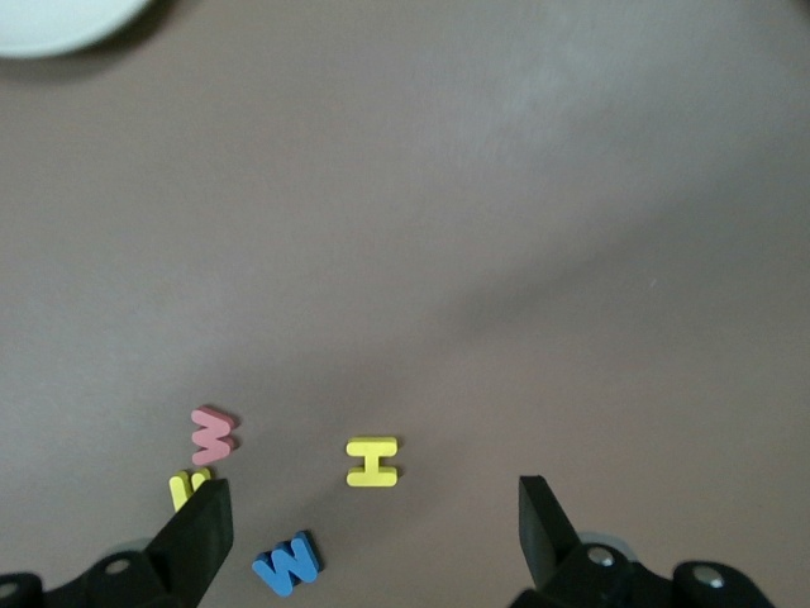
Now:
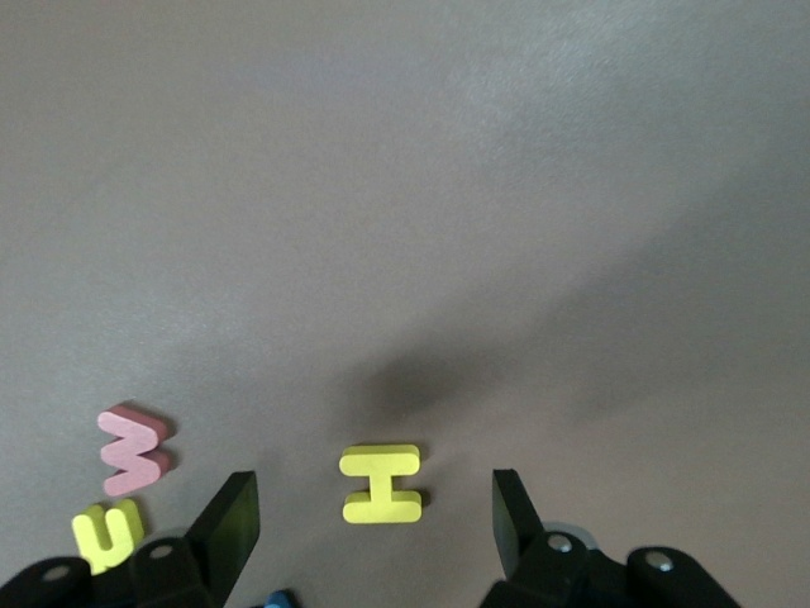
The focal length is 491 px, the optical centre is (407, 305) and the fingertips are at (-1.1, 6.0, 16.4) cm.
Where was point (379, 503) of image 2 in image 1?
[371, 474]
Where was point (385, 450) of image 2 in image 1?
[376, 439]
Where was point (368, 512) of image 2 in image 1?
[364, 479]
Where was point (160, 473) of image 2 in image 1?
[229, 450]
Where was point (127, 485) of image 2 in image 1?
[207, 458]
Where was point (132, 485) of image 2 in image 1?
[210, 458]
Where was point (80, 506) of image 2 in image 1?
[175, 470]
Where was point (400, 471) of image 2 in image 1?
[385, 453]
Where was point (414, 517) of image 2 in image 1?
[393, 482]
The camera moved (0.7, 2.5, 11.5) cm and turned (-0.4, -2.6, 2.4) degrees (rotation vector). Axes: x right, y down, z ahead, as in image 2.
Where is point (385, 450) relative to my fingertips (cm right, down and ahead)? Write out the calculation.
Match in image 1: (376, 439)
Lens distortion: small
Without the rotation = (376, 439) rotated by (0.4, 2.6, -2.4) degrees = (404, 436)
Shift in x = 404 − 385 = 19 px
Pixels from centre = 404 − 407 = -3 px
Depth = (focal length × move right − pixels from centre × move ahead) ÷ shift = (491 × 0.7 − (-3) × 11.5) ÷ 19 = (343.7 − (-34.5)) ÷ 19 = 378.2 ÷ 19 = 19.9 cm
Right of the camera = (x − centre x) × depth ÷ focal length = (385 − 407) × 19.9 ÷ 491 = -0.9 cm
Down from the camera = (y − centre y) × depth ÷ focal length = (450 − 305) × 19.9 ÷ 491 = 5.9 cm
From the fingertips = (right, down, depth) − fingertips = (-0.9, 5.9, 19.9) − (-1.1, 6.0, 16.4) = (0.2, -0.1, 3.5) cm
Is that point where the fingertips would close? no
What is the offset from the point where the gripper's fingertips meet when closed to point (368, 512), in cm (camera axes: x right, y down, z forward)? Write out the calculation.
Match in image 1: (364, 479)
Lens distortion: small
Without the rotation = (364, 479) rotated by (0.4, 2.6, -2.4) degrees = (394, 476)
Shift in y = 476 − 512 = -36 px
Pixels from centre = 476 − 305 = 171 px
Depth = (focal length × move down − pixels from centre × move ahead) ÷ shift = (491 × 2.5 − 171 × 11.5) ÷ (-36) = (1227.5 − 1966.5) ÷ (-36) = -739 ÷ (-36) = 20.5 cm
Right of the camera = (x − centre x) × depth ÷ focal length = (368 − 407) × 20.5 ÷ 491 = -1.6 cm
Down from the camera = (y − centre y) × depth ÷ focal length = (512 − 305) × 20.5 ÷ 491 = 8.6 cm
From the fingertips = (right, down, depth) − fingertips = (-1.6, 8.6, 20.5) − (-1.1, 6.0, 16.4) = (-0.5, 2.6, 4.1) cm
Is that point where the fingertips would close? no
